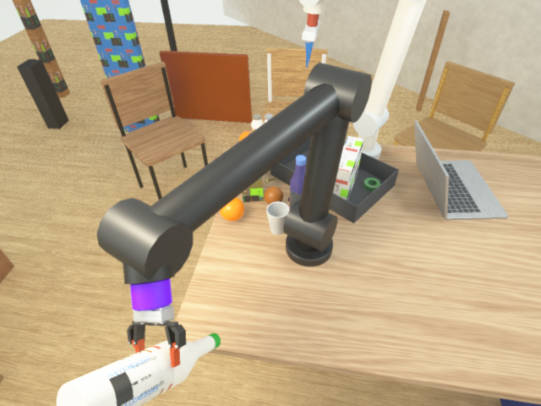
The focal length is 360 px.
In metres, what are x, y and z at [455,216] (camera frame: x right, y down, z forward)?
(0.606, 0.046, 1.190)

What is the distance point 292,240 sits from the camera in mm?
1099

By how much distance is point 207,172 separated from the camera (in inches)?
26.10

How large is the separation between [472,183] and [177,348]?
118.3cm

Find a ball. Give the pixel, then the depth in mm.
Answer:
[273, 195], 1215 mm

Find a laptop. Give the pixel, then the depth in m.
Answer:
[462,184], 1.304 m

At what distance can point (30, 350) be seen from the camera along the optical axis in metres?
1.847

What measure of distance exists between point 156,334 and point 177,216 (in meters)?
1.505

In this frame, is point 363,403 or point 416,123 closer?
point 416,123

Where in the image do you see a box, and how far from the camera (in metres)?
(348,167), 1.161 metres

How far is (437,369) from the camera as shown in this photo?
0.850 m

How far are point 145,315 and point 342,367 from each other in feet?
1.621

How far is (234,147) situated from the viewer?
2.304 feet

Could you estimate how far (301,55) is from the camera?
2.499m

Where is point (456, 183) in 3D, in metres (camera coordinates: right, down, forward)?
(0.670, -0.069, 1.308)

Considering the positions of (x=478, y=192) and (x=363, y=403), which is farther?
(x=363, y=403)

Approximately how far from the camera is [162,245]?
584 millimetres

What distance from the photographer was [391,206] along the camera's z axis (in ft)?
4.092

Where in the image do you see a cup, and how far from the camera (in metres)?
(277, 222), 1.110 metres

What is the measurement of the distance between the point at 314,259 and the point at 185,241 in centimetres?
50.5

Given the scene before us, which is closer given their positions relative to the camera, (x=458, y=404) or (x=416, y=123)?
(x=416, y=123)
